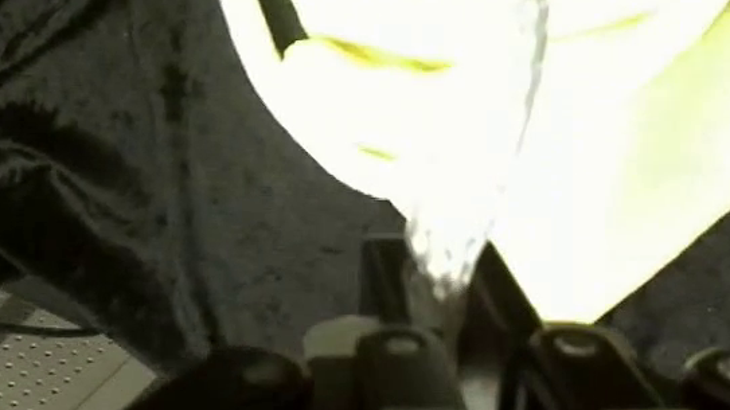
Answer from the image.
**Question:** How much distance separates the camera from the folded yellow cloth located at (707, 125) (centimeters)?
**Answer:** 30.5 centimeters

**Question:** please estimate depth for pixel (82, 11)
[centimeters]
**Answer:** 41.0 centimeters

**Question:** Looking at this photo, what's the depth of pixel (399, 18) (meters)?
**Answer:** 0.336 meters

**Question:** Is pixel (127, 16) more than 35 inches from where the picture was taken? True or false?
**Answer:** false

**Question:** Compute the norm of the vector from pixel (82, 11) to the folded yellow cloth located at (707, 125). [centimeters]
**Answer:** 25.2 centimeters

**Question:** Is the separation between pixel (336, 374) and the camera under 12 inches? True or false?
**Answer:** true

